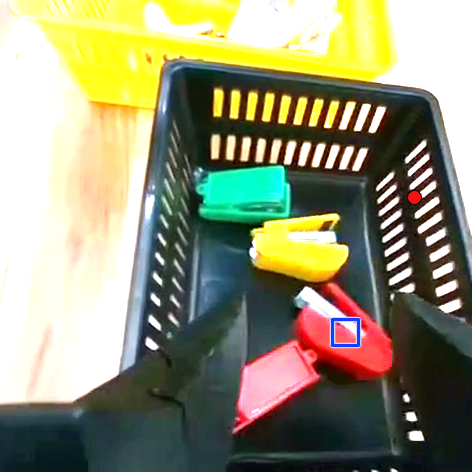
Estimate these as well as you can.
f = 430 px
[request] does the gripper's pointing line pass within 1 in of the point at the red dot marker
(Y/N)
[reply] N
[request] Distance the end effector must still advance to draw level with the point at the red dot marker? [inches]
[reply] 3.0 in
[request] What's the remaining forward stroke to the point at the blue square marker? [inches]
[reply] 1.7 in
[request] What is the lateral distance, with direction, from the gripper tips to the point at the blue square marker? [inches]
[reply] 0.5 in to the right
